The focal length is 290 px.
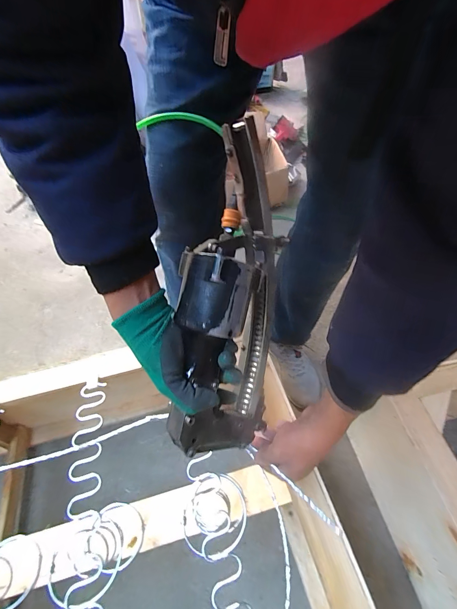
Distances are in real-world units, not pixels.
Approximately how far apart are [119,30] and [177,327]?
0.277 metres

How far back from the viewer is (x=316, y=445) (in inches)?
13.87

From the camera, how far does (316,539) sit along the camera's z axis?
42.9 cm

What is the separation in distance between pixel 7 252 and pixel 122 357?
0.971 meters

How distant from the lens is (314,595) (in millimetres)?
541

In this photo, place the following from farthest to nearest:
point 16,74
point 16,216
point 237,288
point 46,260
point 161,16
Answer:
1. point 16,216
2. point 46,260
3. point 161,16
4. point 237,288
5. point 16,74

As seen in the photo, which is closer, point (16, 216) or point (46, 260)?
point (46, 260)

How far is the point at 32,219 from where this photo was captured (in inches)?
53.75

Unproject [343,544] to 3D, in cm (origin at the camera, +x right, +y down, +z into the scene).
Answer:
(16.5, 34.4, 42.1)

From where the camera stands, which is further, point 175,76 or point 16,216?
point 16,216

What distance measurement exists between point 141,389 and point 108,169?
1.937ft

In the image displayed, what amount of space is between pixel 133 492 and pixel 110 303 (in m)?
0.573

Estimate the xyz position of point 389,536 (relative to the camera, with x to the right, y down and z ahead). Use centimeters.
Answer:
(33.8, 48.7, 61.8)

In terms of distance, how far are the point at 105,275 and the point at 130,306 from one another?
0.144 feet

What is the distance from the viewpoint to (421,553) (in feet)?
1.696

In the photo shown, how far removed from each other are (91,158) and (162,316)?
17.1 cm

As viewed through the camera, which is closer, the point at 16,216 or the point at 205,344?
the point at 205,344

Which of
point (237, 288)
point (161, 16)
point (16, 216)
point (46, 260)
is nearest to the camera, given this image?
point (237, 288)

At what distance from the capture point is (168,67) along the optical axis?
40.4cm

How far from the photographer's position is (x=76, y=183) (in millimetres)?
255

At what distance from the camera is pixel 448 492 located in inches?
17.96

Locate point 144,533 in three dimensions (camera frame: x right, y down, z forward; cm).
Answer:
(-14.4, 39.5, 50.7)

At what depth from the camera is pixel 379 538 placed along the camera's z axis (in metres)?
0.616
